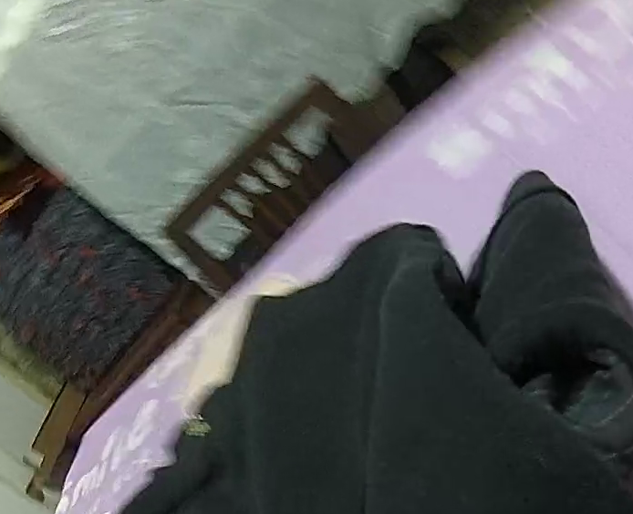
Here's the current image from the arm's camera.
Question: How far is pixel (x=183, y=412) from me, looking through this camera (inches)?
Answer: 19.6

Question: Depth estimate for pixel (x=105, y=157), please. (Unit: inches)
Answer: 42.7

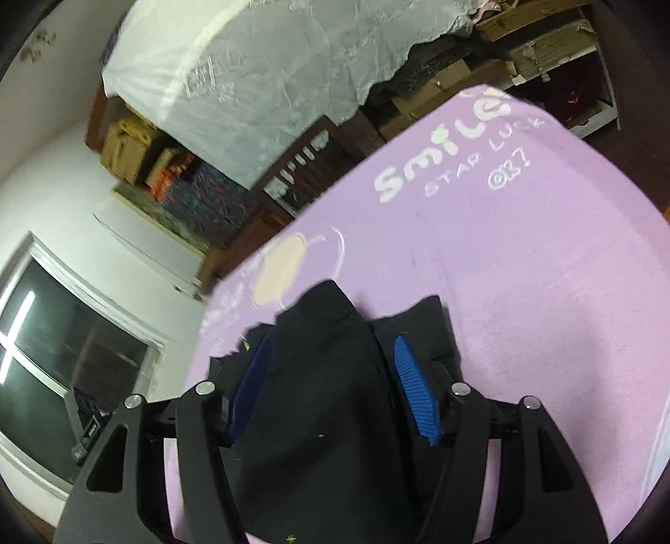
Question: How far is pixel (x=183, y=176) from me, looking through this camera (inches)?
Answer: 49.3

Question: Depth estimate for pixel (x=503, y=324), please. (Unit: inches)
Answer: 6.0

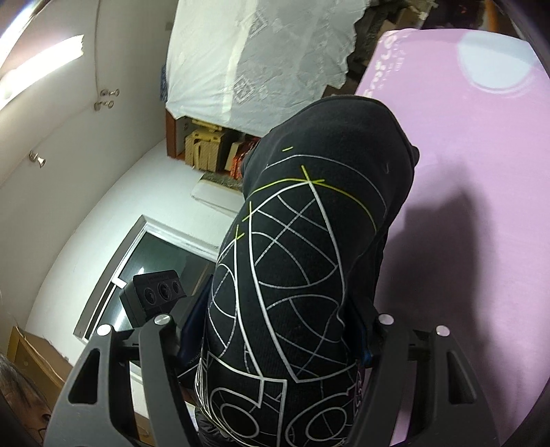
Question: How far is pixel (x=321, y=239) from me, looking through this camera (inches)?
Answer: 3.2

Question: Depth estimate for pixel (x=375, y=178), please. (Unit: inches)
Answer: 3.9

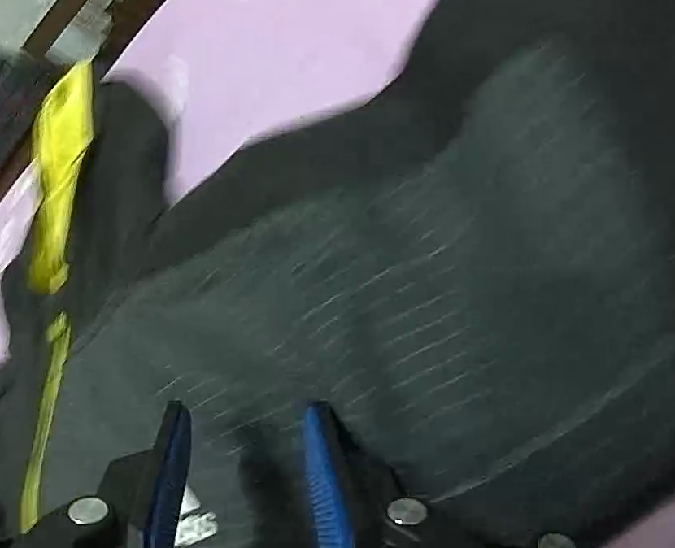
Question: How far is pixel (x=435, y=387) from me, looking through this camera (inches)?
Answer: 4.1

Question: Depth estimate for pixel (x=626, y=259), please. (Unit: inches)
Answer: 3.5

